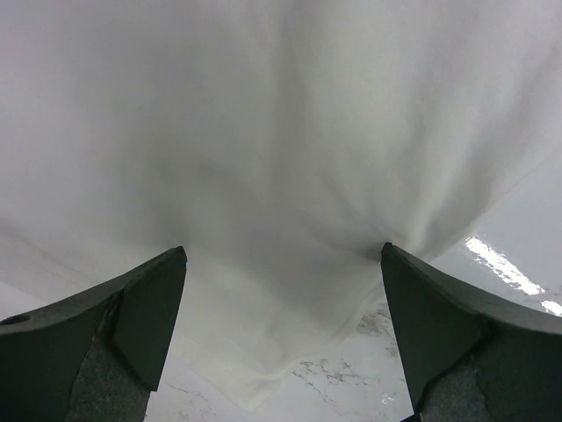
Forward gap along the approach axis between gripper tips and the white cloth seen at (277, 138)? approximately 0.024 m
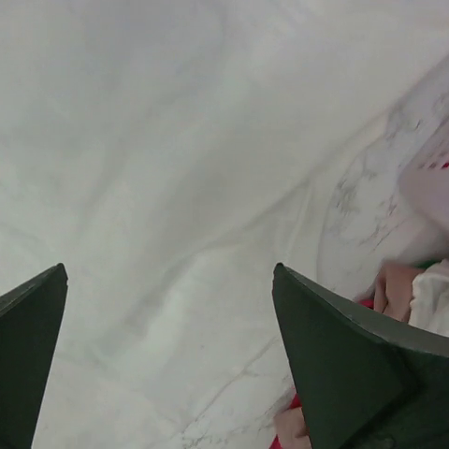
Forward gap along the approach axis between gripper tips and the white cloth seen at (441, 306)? approximately 0.052 m
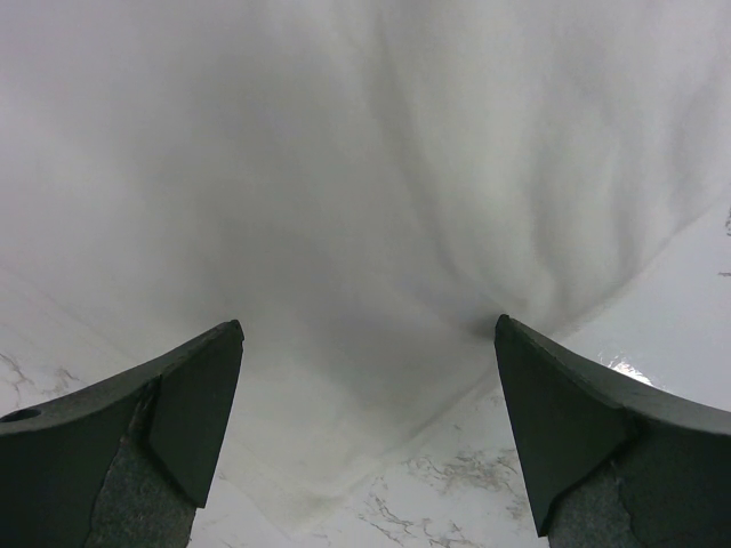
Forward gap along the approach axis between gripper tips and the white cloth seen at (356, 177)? approximately 0.030 m
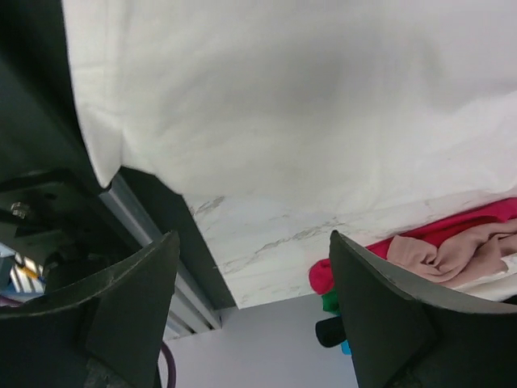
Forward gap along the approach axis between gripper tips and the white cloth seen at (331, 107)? approximately 0.069 m
